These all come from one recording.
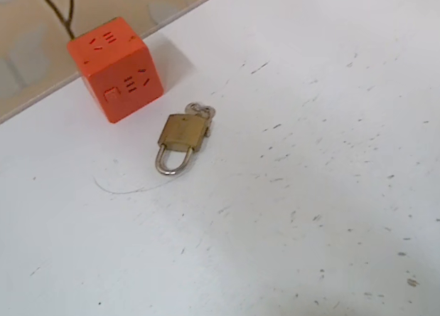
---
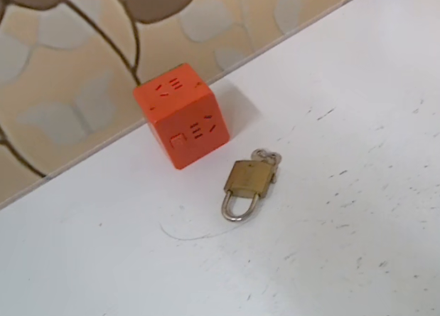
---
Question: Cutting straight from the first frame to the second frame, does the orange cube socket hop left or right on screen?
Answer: right

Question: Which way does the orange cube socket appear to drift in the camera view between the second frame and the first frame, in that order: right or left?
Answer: left

